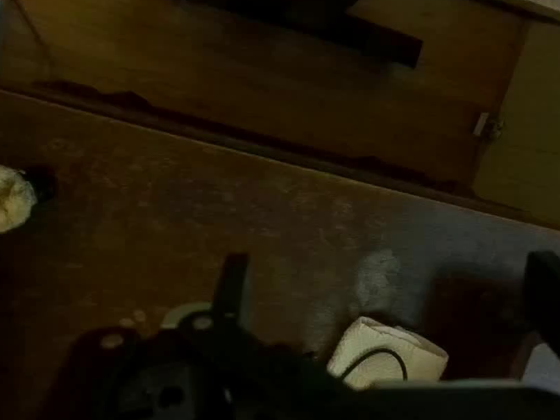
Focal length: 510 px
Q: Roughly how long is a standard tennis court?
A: A standard tennis court is about 23.8 metres (78 feet) long.
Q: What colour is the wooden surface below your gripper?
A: dark brown
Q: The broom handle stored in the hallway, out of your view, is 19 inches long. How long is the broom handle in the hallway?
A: 19 inches
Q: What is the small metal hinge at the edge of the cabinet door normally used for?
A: letting the door swing open
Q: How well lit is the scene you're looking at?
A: dimly lit
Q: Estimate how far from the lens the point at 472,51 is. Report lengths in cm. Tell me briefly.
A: That's 146 centimetres.
